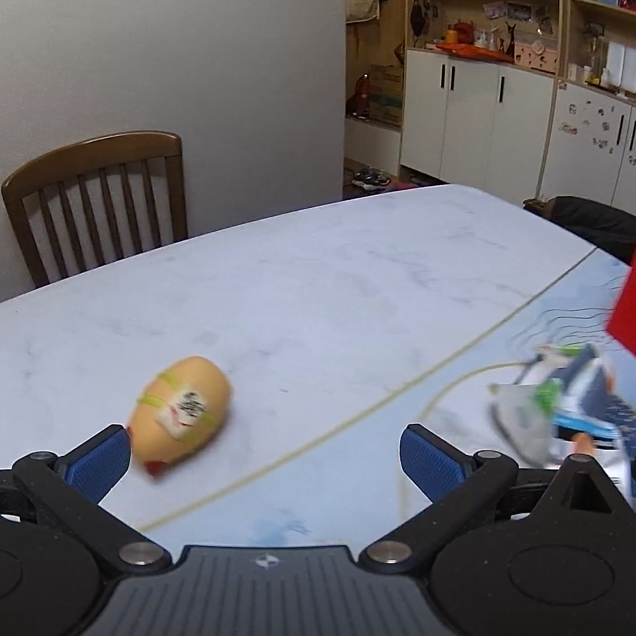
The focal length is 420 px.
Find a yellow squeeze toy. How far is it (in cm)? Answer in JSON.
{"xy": [180, 411], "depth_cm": 23.1}
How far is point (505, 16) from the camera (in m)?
1.685
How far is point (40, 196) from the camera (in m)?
0.869
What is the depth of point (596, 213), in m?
0.539
